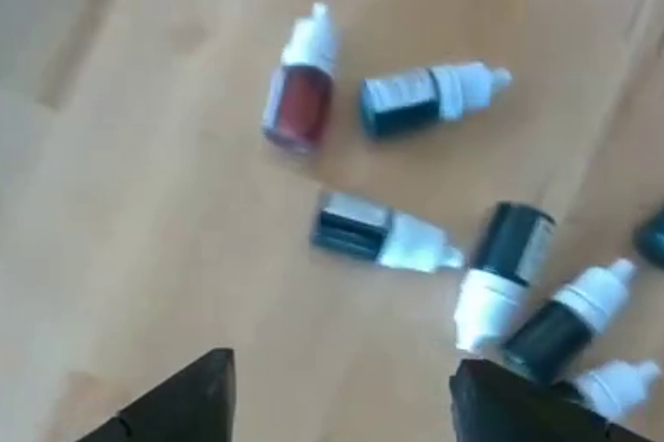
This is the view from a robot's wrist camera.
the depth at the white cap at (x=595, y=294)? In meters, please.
approx. 0.169 meters
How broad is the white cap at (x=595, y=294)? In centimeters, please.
approx. 1.5 centimeters
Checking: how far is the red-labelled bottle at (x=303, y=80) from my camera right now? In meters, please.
approx. 0.177 meters
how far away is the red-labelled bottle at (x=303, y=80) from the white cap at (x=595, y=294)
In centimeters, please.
approx. 11.4 centimeters
